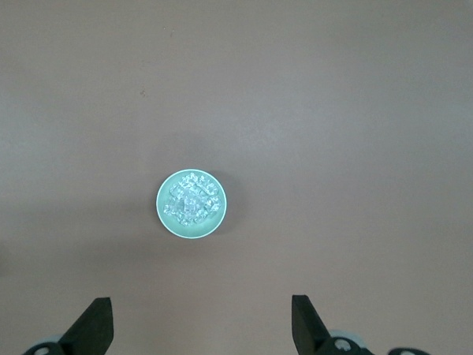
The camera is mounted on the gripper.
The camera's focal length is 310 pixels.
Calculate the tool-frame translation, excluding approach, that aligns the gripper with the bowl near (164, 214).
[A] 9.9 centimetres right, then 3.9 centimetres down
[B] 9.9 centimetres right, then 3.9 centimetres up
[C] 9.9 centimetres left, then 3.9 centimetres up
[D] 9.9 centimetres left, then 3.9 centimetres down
D
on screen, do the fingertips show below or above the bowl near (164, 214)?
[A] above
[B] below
B
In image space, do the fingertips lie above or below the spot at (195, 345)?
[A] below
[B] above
B
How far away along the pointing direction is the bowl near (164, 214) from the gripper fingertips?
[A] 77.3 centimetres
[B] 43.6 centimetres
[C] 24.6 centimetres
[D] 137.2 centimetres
B
